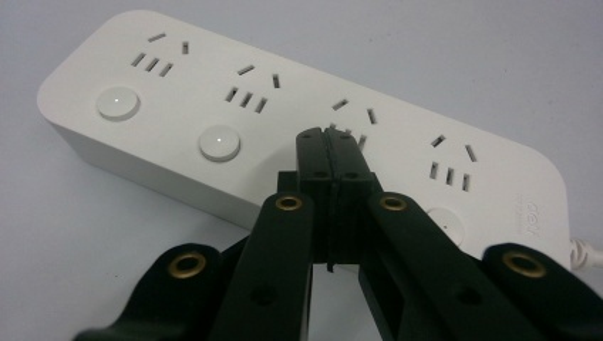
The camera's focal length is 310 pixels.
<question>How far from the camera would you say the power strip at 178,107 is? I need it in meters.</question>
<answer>0.119 m</answer>
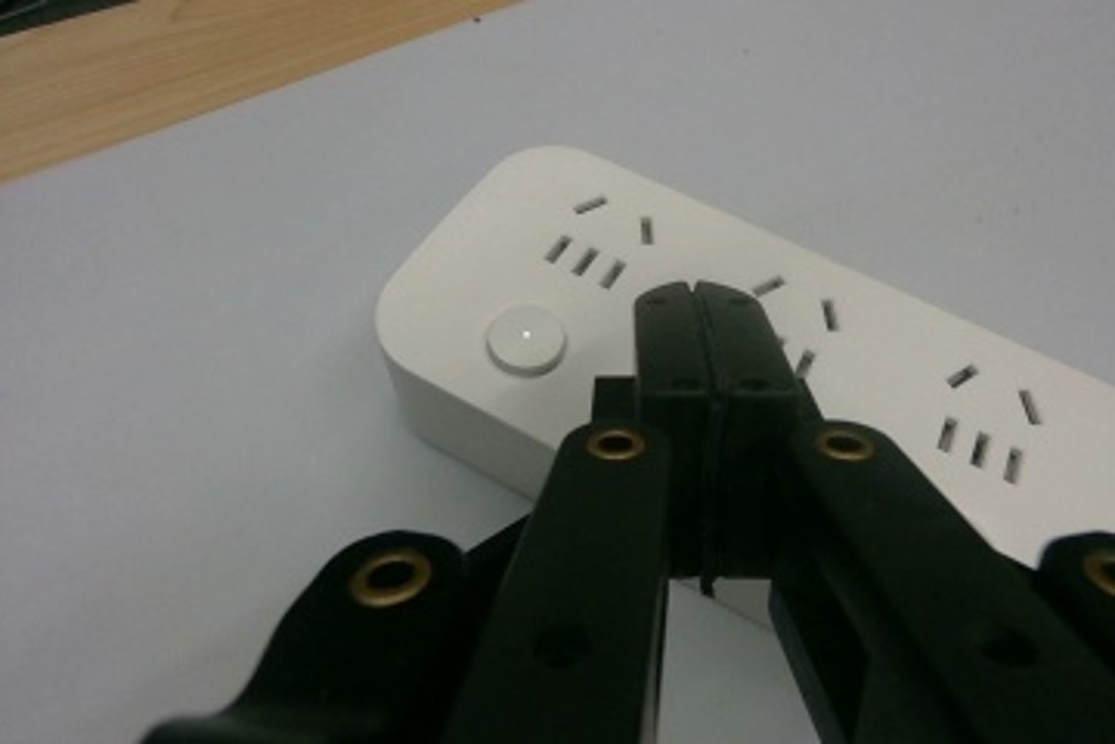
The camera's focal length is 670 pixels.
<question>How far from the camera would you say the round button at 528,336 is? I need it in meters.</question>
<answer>0.127 m</answer>
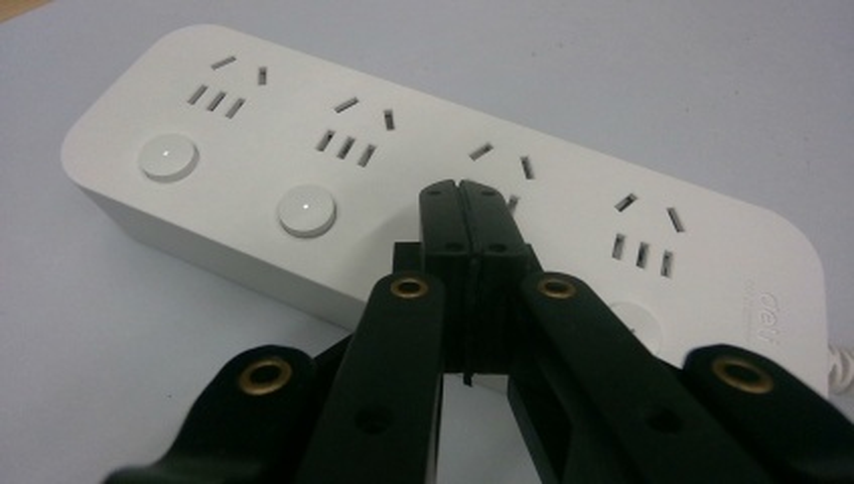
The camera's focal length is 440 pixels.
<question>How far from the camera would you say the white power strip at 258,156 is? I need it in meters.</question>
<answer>0.121 m</answer>
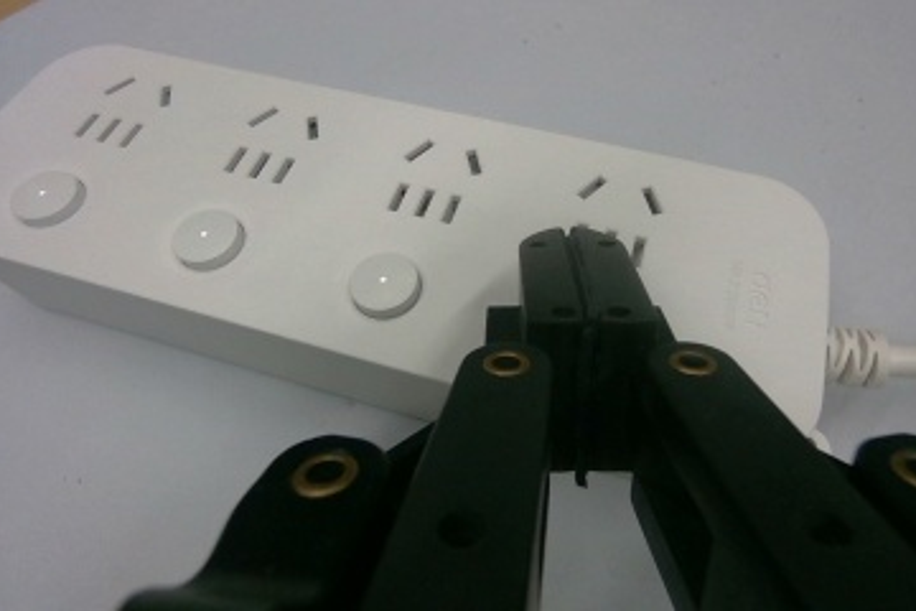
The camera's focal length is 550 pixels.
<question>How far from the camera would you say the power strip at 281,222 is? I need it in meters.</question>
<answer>0.124 m</answer>
